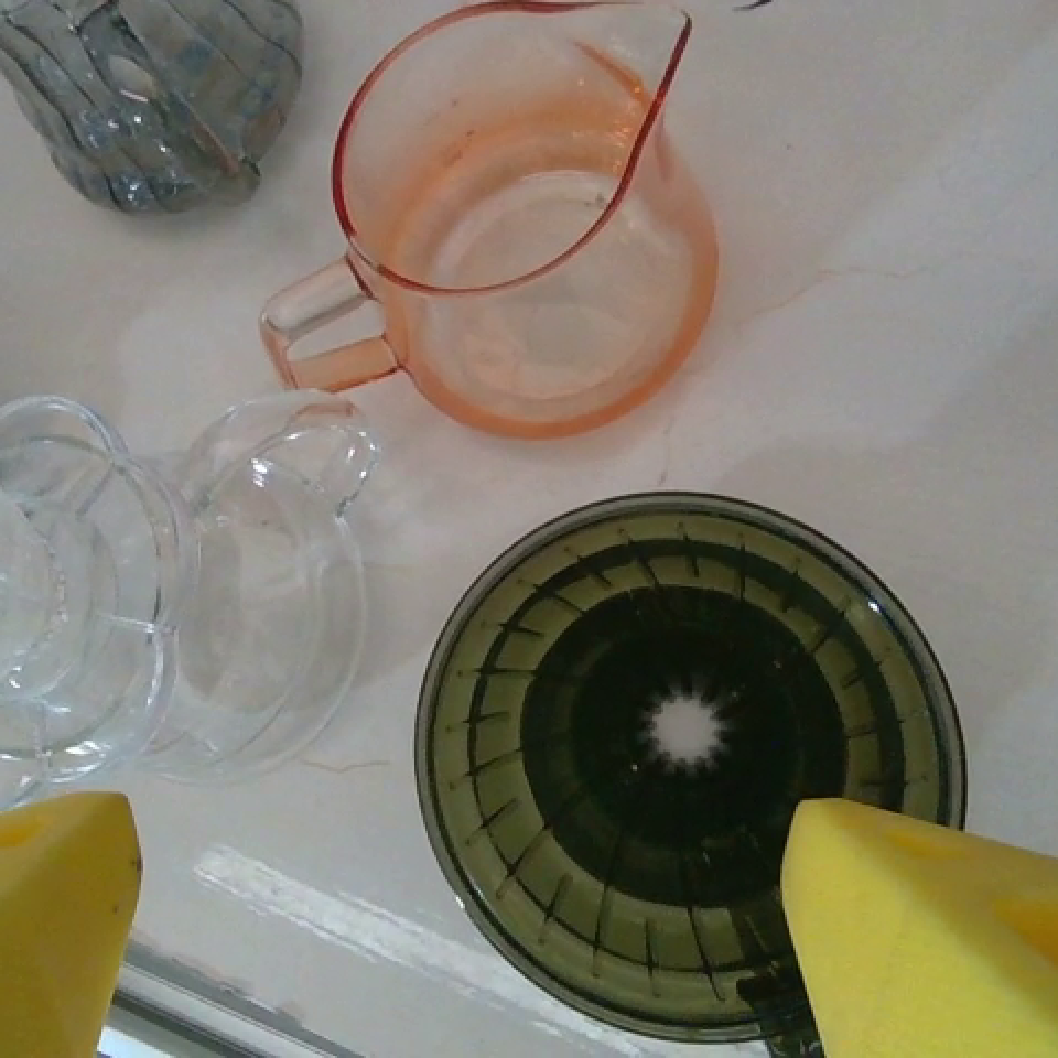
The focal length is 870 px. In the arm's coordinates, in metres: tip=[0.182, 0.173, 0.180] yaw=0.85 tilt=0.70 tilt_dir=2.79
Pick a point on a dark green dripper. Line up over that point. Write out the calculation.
Dark green dripper: at (691, 750)
Going straight down, the gripper lands at: (617, 751)
Gap right in the image ≈ 0.019 m
Gap up in the image ≈ -0.001 m
Image right, in the arm's axes = (cos(yaw), sin(yaw)) = (cos(0.85), sin(0.85)) = (0.660, 0.751)
Image up, in the arm's axes = (-sin(yaw), cos(yaw)) = (-0.751, 0.660)
Move = gap right × image right + gap up × image up = 0.019 × (0.660, 0.751) + (-0.001) × (-0.751, 0.660) = (0.013, 0.014) m
Target = tip + move = (0.182, 0.173) + (0.013, 0.014) = (0.195, 0.187) m
Length of the move = √(0.013² + 0.014²) = 0.019 m
Lined up before moving (within 0.02 m)? 0.019 < 0.02, so yes
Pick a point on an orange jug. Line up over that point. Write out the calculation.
Orange jug: at (521, 243)
Going straight down, the gripper lands at: (617, 751)
Gap right in the image ≈ -0.029 m
Gap up in the image ≈ 0.161 m
Image right, in the arm's axes = (cos(yaw), sin(yaw)) = (cos(0.85), sin(0.85)) = (0.660, 0.751)
Image up, in the arm's axes = (-sin(yaw), cos(yaw)) = (-0.751, 0.660)
Move = gap right × image right + gap up × image up = -0.029 × (0.660, 0.751) + 0.161 × (-0.751, 0.660) = (-0.140, 0.084) m
Target = tip + move = (0.182, 0.173) + (-0.140, 0.084) = (0.042, 0.257) m
Length of the move = √((-0.140)² + 0.084²) = 0.163 m
Lined up before moving (within 0.02 m)? 0.163 ≥ 0.02, so no
